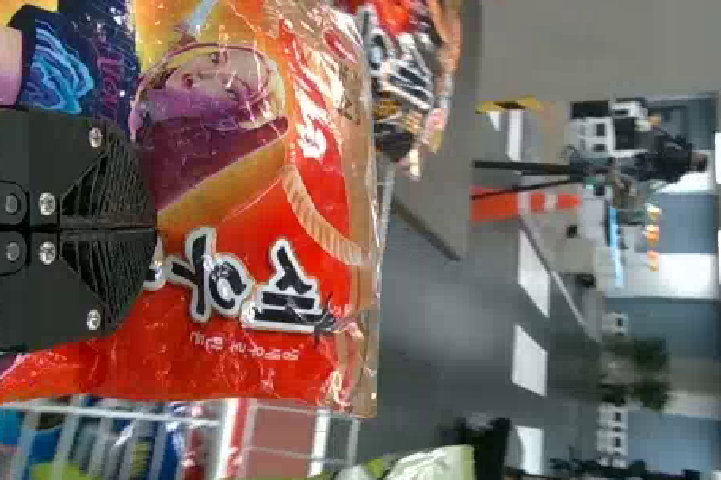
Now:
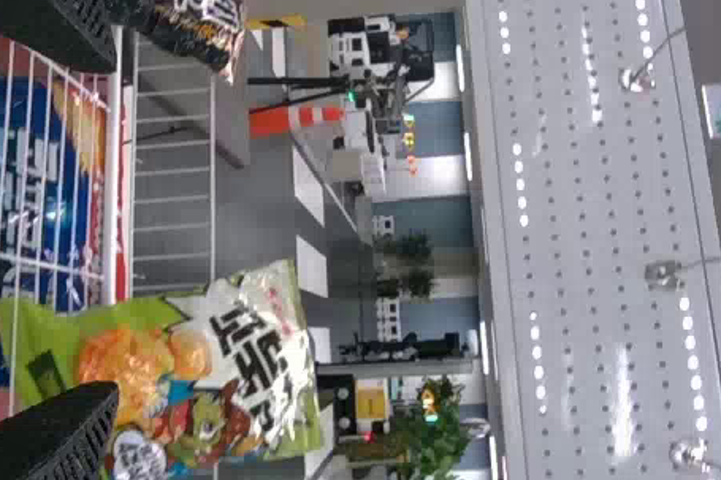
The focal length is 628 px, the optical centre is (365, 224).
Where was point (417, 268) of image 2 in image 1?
[651, 376]
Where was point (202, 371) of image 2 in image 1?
out of view
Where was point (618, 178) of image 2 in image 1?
out of view
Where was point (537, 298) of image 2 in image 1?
out of view
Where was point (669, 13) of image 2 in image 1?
out of view
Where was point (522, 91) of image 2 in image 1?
out of view
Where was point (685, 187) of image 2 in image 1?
out of view
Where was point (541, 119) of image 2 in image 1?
out of view
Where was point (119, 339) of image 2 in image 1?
out of view
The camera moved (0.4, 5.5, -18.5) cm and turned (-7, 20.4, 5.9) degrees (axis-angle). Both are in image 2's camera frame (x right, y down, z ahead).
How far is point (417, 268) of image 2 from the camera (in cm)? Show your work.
In image 1: (651, 376)
Lens distortion: small
Corrected for the turn = (651, 376) rotated by (7, -20.4, -5.9) degrees = (416, 270)
Disparity in y = 270 - 268 = 2 px, too small to triangulate
Depth by eye ~ 704.4 cm
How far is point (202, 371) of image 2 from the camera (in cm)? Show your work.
In image 1: out of view, so can't triangulate
Depth by eye ~ 47.6 cm
